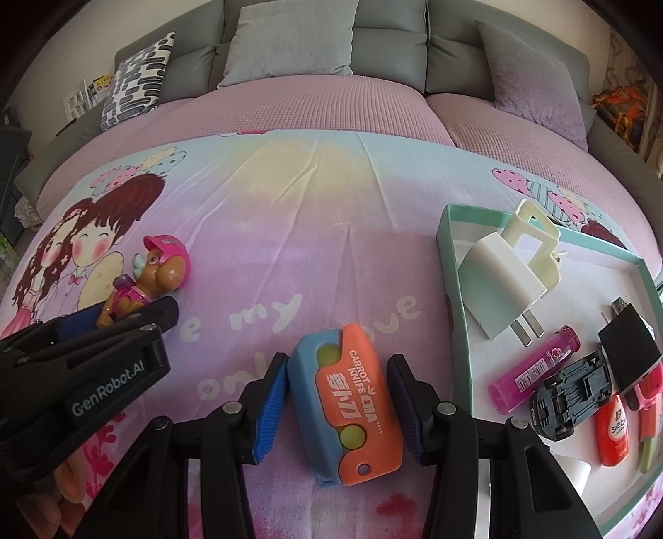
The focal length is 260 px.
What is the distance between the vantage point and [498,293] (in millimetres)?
107

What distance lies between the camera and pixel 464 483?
4.3 centimetres

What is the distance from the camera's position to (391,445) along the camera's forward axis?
8.7 cm

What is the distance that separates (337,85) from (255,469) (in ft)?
2.127

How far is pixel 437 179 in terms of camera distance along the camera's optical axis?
0.684 feet

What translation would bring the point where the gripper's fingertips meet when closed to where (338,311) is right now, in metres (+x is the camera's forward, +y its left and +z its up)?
(0.012, 0.000, 0.026)

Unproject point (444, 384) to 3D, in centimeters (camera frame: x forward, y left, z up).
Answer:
(11.7, -5.6, -4.7)

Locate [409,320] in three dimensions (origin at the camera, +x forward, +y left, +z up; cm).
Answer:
(13.7, -4.0, -1.5)

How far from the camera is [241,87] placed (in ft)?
1.570

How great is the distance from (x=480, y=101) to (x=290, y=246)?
768mm

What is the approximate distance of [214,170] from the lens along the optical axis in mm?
222

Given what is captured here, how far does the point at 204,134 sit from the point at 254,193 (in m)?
0.269

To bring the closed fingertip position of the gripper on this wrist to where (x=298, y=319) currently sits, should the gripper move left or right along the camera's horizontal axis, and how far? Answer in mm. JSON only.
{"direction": "left", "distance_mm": 22}

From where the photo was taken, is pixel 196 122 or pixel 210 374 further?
pixel 196 122

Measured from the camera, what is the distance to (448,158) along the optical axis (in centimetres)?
23.8

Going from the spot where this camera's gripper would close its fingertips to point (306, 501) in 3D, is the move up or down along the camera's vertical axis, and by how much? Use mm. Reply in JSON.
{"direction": "down", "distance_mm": 58}

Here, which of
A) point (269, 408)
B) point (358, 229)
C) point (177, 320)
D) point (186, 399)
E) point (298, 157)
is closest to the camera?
point (269, 408)

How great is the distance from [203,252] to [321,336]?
0.114 m

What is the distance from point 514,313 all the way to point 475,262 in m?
0.032

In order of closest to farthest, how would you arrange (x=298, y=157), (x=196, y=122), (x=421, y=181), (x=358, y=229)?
(x=358, y=229) < (x=421, y=181) < (x=298, y=157) < (x=196, y=122)

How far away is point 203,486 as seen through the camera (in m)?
0.042

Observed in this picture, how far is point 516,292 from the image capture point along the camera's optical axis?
9.7 cm

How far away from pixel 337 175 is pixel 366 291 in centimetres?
12.0

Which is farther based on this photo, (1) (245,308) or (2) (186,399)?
(1) (245,308)

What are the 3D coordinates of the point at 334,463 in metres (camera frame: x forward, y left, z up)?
(0.083, 0.001, -0.066)

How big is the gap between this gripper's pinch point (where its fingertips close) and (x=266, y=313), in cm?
4.9

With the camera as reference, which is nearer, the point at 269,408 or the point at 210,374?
the point at 269,408
